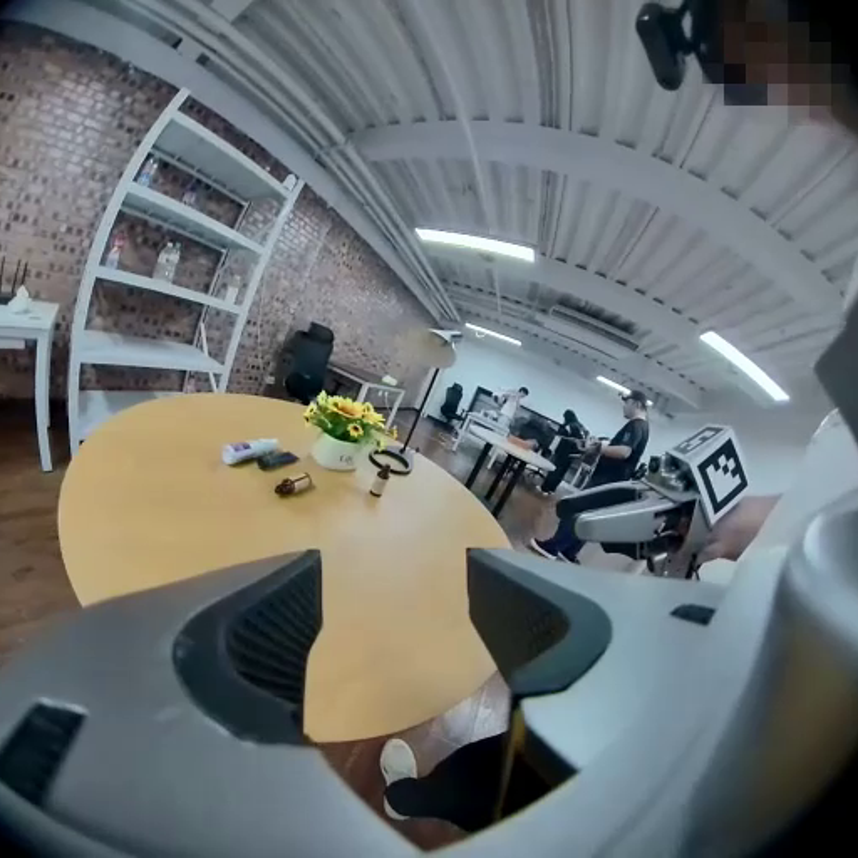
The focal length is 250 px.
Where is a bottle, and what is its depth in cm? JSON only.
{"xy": [381, 481], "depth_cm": 57.0}
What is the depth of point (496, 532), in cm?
63.7
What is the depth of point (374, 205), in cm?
219.1
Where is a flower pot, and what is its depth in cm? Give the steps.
Position in the image: (335, 454)
Edge pixels: (312, 447), (358, 459)
Span in the image = sqrt((358 - 312)**2 + (459 - 447)**2) = 48 px
Real span ~ 11.7 cm
Depth = focal length * real span / span in the image = 250 * 11.7 / 48 = 60.9 cm
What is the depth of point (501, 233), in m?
2.500
